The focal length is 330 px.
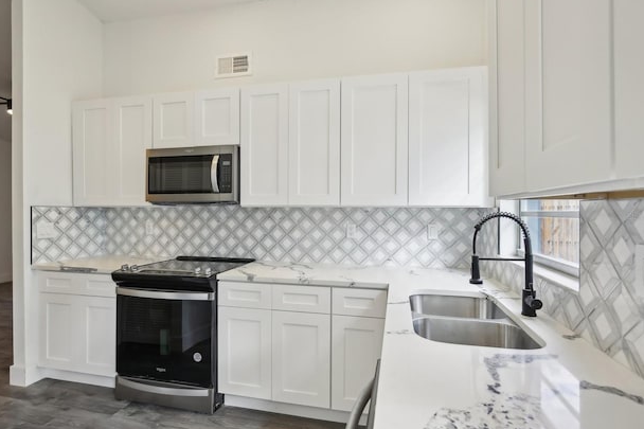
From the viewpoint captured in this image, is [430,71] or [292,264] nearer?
[430,71]

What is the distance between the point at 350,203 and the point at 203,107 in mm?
1340

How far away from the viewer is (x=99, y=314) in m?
2.43

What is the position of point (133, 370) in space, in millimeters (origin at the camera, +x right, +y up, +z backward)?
(-1289, -1068, -2278)

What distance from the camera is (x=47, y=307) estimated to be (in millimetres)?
2558

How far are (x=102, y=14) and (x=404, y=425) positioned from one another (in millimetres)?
3929

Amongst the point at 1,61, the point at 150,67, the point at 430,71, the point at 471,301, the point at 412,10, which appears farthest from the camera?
the point at 1,61

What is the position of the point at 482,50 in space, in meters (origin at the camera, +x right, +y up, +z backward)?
(1.18, 1.20, -2.41)

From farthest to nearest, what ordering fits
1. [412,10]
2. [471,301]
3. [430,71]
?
1. [412,10]
2. [430,71]
3. [471,301]

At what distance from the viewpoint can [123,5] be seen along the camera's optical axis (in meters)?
2.93

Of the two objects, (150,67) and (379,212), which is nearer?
(379,212)

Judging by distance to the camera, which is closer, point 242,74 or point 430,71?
point 430,71

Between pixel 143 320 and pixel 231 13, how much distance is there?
101 inches

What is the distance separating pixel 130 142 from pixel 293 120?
4.50ft

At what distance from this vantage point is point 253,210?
9.13 feet

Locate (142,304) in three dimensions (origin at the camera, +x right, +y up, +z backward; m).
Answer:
(-1.22, -0.61, -2.26)

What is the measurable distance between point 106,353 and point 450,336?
7.87ft

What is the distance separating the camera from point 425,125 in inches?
84.2

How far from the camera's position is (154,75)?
3.03m

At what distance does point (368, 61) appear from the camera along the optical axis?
8.52ft

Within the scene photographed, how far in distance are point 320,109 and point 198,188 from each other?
1045mm

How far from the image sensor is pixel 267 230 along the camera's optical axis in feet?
9.06

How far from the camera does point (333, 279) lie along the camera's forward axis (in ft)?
6.79
